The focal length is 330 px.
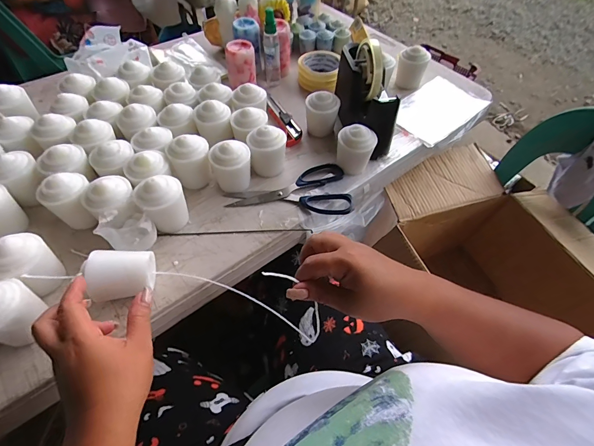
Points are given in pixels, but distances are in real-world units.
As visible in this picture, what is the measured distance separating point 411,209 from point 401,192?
0.133 feet

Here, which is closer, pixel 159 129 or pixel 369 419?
pixel 369 419

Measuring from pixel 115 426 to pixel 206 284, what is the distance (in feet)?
0.582

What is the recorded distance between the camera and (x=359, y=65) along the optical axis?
1.735 ft

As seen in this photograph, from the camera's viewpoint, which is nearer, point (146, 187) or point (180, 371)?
point (146, 187)

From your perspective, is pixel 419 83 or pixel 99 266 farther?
pixel 419 83

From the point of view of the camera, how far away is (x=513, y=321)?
1.076 ft

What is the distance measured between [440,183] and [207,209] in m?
0.459

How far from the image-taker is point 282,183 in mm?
501

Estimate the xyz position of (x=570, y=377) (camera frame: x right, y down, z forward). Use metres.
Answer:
(0.218, 0.123, 0.260)

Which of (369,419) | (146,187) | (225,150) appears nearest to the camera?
(369,419)

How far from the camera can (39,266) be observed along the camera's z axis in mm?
355

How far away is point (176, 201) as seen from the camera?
0.409 metres

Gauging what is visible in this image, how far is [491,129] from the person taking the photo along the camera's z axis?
6.026 feet

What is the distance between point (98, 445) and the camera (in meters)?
0.242

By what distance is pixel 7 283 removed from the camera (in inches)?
12.88

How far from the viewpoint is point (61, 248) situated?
1.392 ft

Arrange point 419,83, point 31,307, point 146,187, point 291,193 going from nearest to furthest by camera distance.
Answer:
point 31,307 → point 146,187 → point 291,193 → point 419,83

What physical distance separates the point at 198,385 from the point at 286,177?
0.344 m

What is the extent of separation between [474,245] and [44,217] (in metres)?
0.837

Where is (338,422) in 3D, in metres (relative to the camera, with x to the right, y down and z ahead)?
(0.030, 0.144, 0.236)

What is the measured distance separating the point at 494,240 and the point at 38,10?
1573 millimetres

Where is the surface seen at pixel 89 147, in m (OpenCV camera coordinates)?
(-0.295, -0.107, 0.464)
